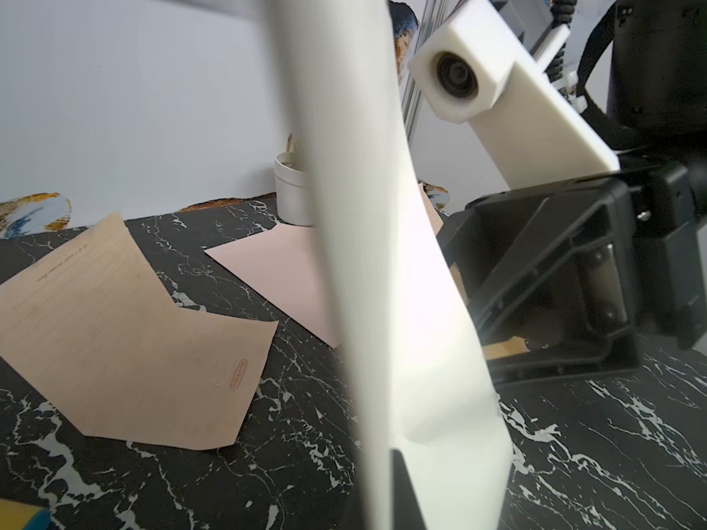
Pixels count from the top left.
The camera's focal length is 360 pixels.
Prompt: What's the distance to point (592,523) from the camera position?
1) 18.6 cm
2) 39.7 cm
3) 27.2 cm
Response: 3

Prompt: Which of these is closer to the viewer: point (100,239) or point (599,239)?
1) point (100,239)
2) point (599,239)
Response: 2

Prompt: Which is nearer to the camera, would you say: point (202,234) or point (151,411)?
1) point (151,411)
2) point (202,234)
Response: 1

Prompt: Point (218,435) and point (114,113): which one is nearer to the camera?
1) point (218,435)
2) point (114,113)
Response: 1

